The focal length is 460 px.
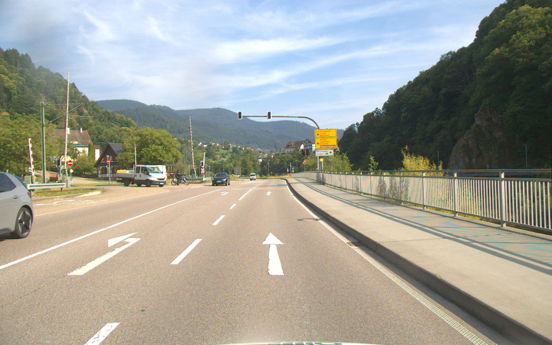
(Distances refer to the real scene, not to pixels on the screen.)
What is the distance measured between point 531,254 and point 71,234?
1025cm

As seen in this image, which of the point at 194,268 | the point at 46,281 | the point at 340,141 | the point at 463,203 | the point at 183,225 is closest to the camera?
the point at 46,281

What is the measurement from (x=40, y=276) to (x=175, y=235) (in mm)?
4618

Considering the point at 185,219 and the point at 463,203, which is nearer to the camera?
the point at 463,203

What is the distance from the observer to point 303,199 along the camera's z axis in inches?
995

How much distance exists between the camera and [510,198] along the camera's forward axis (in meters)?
9.78

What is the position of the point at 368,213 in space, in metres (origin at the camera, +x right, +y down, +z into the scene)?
(2.87, 1.35, 15.12)

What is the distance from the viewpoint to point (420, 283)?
21.2ft

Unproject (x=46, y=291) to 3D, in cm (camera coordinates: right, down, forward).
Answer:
(-305, 151, 604)

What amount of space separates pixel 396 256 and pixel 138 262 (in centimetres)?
442

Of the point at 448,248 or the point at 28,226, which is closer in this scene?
the point at 448,248

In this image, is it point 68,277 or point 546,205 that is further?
point 546,205

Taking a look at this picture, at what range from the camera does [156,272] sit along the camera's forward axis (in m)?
7.21

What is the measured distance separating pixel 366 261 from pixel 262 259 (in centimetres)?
183

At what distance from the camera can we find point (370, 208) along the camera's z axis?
54.6ft

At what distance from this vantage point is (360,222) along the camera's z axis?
12606 mm

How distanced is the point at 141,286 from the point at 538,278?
5.15 metres

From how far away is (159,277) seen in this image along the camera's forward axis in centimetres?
688

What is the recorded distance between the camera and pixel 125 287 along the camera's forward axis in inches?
247

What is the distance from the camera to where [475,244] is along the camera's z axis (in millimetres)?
8278

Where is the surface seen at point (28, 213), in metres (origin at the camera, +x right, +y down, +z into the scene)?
(-5.96, 0.98, 11.01)

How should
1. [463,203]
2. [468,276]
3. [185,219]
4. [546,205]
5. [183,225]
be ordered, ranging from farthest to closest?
1. [185,219]
2. [183,225]
3. [463,203]
4. [546,205]
5. [468,276]

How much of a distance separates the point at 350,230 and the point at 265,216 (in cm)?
568
